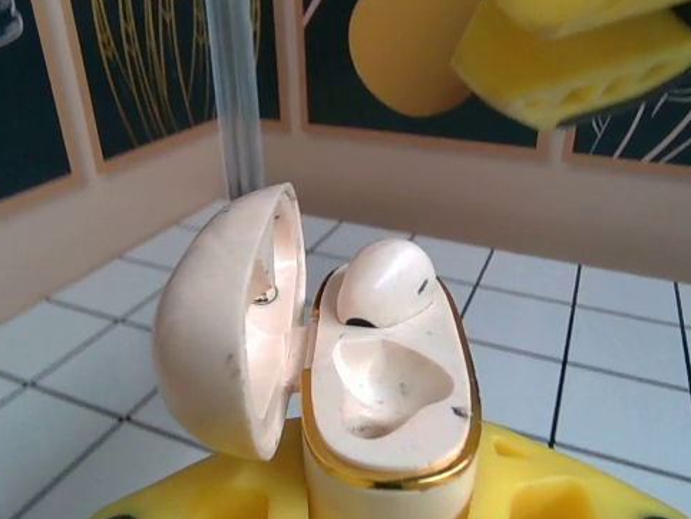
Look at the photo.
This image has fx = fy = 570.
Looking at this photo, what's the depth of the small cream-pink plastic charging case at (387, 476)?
6.0 cm
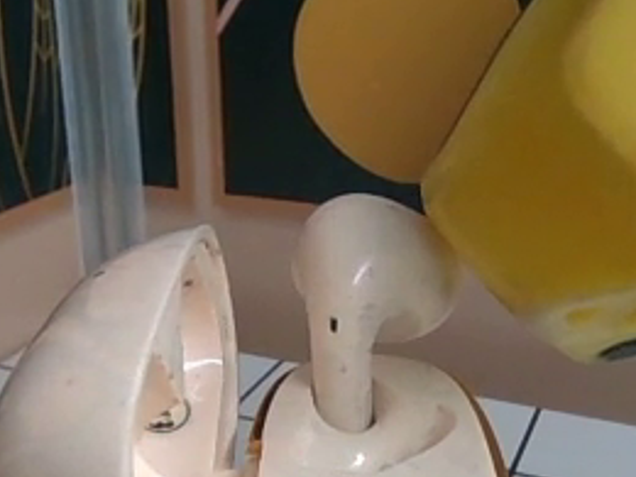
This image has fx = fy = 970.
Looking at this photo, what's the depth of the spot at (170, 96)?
80.0 cm
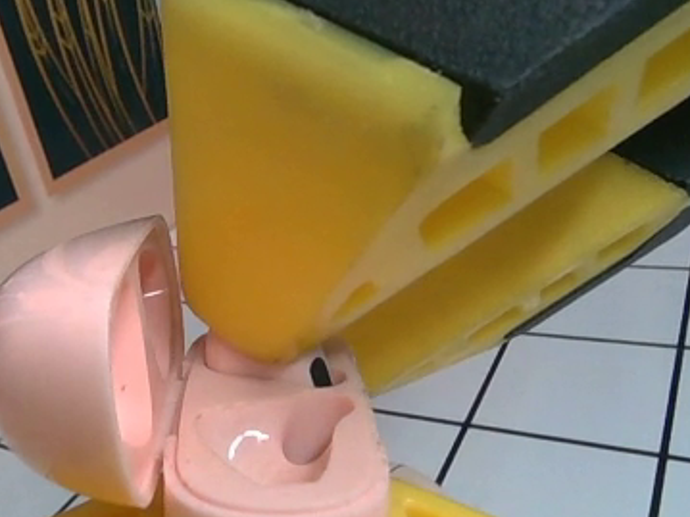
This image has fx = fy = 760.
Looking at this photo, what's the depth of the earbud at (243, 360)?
8.4 cm
